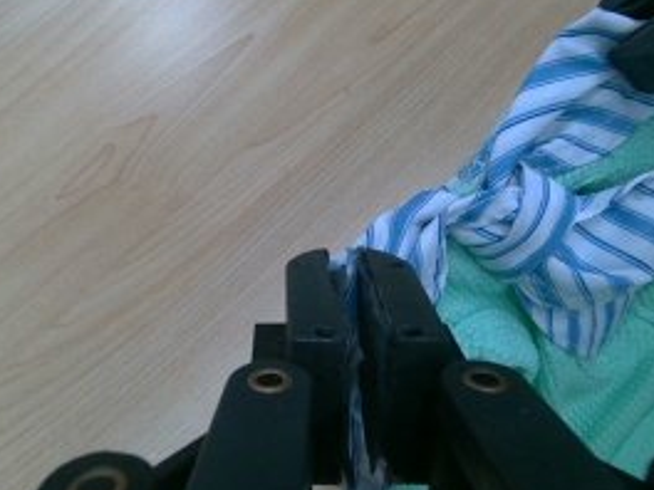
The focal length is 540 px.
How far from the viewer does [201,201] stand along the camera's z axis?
0.777ft

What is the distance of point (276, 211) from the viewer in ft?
0.773

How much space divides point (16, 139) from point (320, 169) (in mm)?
148

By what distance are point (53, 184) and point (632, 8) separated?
0.225m

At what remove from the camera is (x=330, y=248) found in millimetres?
228

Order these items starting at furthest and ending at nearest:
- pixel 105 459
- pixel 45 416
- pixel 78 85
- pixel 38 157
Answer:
1. pixel 78 85
2. pixel 38 157
3. pixel 45 416
4. pixel 105 459

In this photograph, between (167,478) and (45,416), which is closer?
(167,478)

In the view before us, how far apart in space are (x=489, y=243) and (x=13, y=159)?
0.224 meters

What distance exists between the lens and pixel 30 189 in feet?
0.776

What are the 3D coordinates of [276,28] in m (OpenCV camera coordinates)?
(-0.028, -0.116, 0.290)

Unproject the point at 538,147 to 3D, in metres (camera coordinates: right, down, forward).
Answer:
(0.051, -0.024, 0.136)

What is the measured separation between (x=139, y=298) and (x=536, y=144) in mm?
156

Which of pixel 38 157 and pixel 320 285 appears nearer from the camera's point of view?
pixel 320 285

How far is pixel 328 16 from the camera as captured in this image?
11.62 inches

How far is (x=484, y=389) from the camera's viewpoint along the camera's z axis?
69 mm

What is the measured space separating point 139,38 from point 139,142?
0.071 m

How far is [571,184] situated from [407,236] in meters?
0.056

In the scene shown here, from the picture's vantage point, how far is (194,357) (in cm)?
20.3

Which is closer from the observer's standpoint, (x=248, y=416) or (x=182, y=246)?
(x=248, y=416)

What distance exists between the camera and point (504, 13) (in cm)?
30.0

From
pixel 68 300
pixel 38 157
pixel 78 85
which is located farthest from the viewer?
pixel 78 85

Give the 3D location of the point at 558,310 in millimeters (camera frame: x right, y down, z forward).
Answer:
(60, 17, 143)

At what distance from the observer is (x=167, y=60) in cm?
27.7
